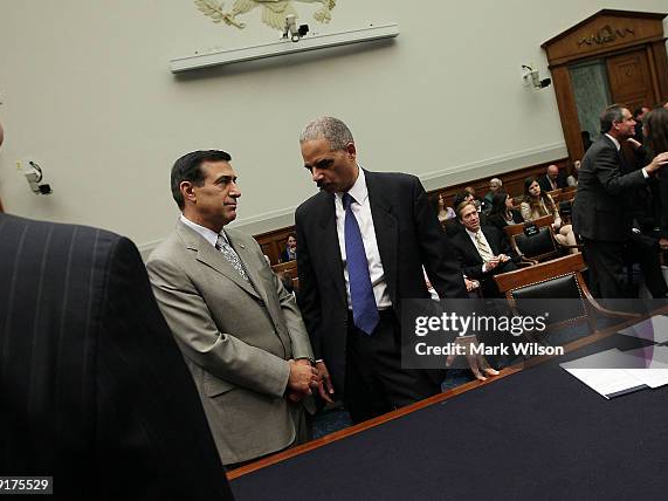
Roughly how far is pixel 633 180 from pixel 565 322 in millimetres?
1469

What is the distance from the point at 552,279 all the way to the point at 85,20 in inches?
312

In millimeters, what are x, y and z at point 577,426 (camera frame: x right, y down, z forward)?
(591, 427, 1339)

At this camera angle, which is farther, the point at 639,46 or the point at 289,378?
the point at 639,46

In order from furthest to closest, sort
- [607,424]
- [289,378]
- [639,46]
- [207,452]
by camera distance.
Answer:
[639,46], [289,378], [607,424], [207,452]

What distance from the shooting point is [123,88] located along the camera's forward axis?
8.24m

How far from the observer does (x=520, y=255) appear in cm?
520

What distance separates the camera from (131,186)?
8.31 metres

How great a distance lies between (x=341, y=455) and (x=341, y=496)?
19 cm

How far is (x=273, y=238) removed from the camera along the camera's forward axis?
8.99 m

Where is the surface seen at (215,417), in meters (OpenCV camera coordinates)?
(-0.40, 0.57, 1.89)

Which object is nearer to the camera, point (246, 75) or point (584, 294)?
point (584, 294)

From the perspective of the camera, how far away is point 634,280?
425 cm

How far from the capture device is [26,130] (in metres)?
7.94

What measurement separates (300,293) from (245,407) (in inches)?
22.0

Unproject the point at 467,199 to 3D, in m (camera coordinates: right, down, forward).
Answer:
(1.23, -0.47, 5.09)

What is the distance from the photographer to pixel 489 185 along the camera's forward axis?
987cm

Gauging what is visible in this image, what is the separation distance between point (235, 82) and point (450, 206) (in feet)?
13.6

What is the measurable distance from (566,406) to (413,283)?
80cm

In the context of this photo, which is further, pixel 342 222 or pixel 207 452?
pixel 342 222

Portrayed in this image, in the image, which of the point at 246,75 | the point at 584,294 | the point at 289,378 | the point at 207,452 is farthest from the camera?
the point at 246,75

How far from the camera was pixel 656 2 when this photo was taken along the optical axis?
10.6m

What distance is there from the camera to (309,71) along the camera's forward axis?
9018 millimetres
